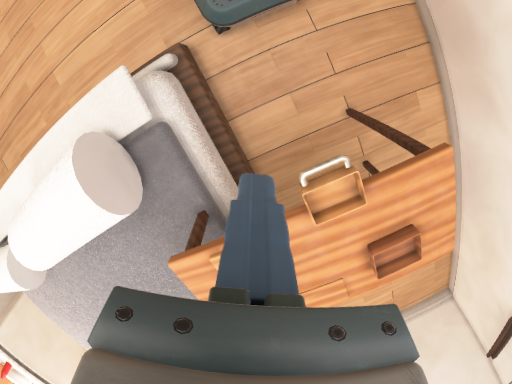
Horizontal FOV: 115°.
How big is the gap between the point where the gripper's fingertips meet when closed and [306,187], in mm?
384

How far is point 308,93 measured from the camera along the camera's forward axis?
1.200 meters

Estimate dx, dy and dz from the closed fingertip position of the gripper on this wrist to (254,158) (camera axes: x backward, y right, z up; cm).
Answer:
(-119.0, -0.8, 17.5)

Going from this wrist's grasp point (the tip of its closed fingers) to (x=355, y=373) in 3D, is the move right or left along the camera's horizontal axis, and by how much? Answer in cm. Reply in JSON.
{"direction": "right", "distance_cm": 2.2}

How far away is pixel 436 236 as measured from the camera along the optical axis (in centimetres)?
64.4

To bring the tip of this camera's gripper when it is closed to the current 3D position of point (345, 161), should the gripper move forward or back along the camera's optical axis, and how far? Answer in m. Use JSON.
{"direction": "forward", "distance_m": 0.331}

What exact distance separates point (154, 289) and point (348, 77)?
145.7 centimetres

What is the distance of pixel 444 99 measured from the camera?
3.832ft

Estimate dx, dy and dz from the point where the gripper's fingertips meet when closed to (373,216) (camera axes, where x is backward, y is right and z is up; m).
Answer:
(-0.438, 0.301, -0.067)

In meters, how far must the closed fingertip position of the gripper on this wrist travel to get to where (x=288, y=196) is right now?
1.307

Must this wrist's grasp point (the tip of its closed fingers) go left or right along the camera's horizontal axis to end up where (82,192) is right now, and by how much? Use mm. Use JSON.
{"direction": "left", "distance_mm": 464}

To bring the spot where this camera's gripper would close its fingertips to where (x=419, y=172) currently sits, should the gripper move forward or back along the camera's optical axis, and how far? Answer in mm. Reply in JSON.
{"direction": "forward", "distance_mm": 382}

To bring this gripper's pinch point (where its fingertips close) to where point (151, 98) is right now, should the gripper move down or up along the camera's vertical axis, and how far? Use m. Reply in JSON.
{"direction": "up", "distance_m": 0.331}

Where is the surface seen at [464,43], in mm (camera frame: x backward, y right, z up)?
(-774, 983, 700)

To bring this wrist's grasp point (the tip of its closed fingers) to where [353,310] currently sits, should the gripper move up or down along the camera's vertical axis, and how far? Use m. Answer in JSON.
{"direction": "down", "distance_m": 0.036}

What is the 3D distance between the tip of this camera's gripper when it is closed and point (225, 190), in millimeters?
873

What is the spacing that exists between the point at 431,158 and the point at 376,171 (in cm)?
70.2

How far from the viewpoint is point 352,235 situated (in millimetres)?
633

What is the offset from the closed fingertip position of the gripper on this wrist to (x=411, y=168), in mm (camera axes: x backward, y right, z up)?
(-378, 381, 53)

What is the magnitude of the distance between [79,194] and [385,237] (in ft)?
2.757
